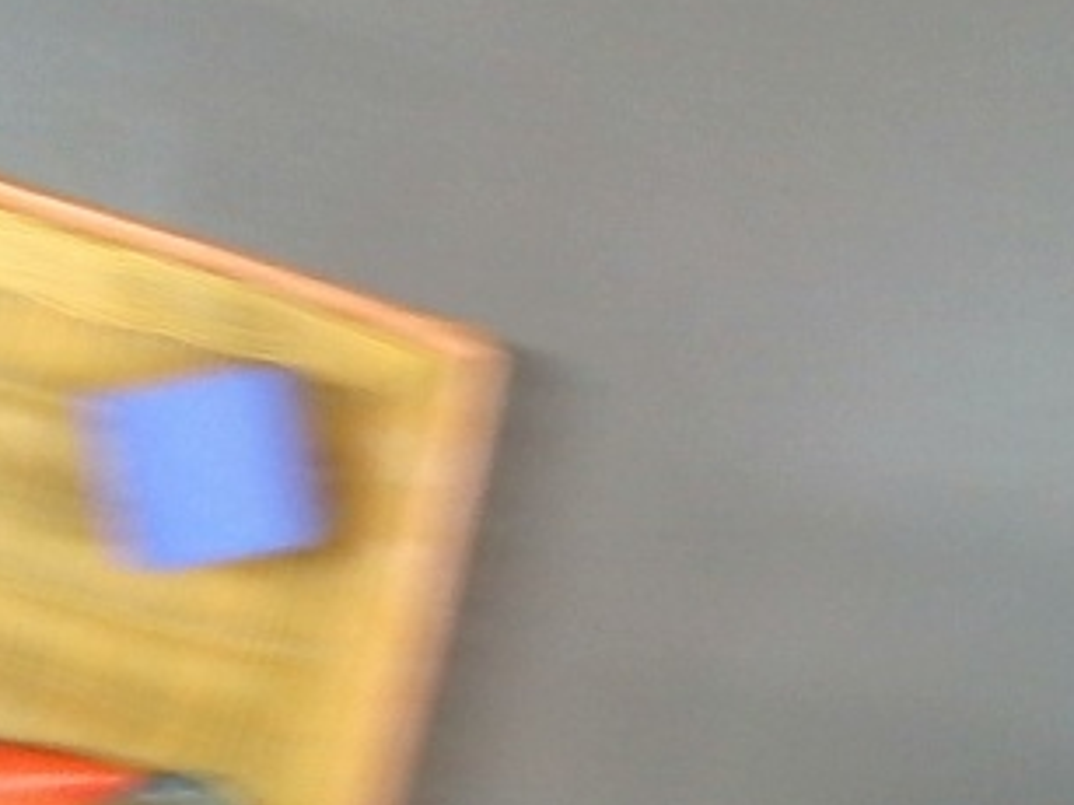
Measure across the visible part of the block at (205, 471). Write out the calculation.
Real size ≈ 6.4 cm
Endpoints: (189, 375), (222, 564)
Size in the image = √((222 − 189)² + (564 − 375)²) = 192 px
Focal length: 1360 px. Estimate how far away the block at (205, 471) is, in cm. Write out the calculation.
Depth = focal length × real size / size in the image = 1360 × 6.4 / 192 = 45.3 cm
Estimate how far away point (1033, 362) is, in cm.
52.8
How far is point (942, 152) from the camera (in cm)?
52.3
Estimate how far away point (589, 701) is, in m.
0.528
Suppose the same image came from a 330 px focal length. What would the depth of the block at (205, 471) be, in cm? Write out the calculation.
Depth = focal length × real size / size in the image = 330 × 6.4 / 192 = 11.0 cm
